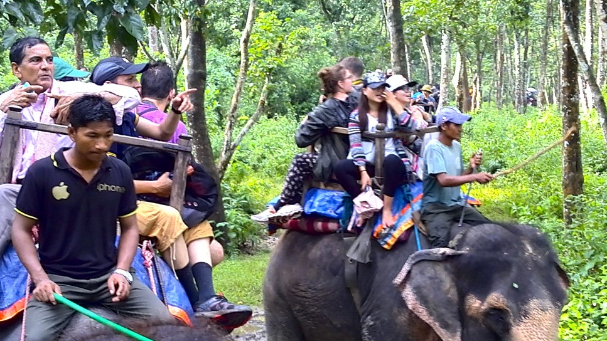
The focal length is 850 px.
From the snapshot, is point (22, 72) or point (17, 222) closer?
point (17, 222)

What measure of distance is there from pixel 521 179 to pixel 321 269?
1017 cm

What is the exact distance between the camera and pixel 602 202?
30.9 ft

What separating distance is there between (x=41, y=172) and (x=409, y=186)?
10.1 feet

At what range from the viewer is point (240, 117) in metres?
23.7

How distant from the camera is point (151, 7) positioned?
428 centimetres

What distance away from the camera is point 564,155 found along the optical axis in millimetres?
10160

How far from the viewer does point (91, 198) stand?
321 cm

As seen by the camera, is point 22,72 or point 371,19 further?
point 371,19

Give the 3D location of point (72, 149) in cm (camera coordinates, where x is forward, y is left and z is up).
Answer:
(320, 87, 8)

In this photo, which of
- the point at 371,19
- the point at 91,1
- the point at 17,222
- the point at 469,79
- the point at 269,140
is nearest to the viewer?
the point at 17,222

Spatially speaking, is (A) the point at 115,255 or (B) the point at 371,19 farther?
(B) the point at 371,19

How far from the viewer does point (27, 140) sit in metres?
4.04

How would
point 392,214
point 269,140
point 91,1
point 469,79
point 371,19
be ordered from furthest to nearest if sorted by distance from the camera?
point 469,79 > point 371,19 > point 269,140 > point 392,214 > point 91,1

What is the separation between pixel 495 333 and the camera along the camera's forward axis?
4.85 meters

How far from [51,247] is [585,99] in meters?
24.2

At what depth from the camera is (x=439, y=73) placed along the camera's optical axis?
46493mm

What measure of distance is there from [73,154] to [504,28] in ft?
104

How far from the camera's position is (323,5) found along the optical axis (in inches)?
1235

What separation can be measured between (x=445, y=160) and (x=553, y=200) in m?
6.80

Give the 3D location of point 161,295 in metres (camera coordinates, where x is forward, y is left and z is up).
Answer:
(3.63, 0.61, -0.54)

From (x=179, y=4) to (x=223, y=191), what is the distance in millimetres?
3668

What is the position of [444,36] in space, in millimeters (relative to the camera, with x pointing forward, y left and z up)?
(22960, -3741, 3557)
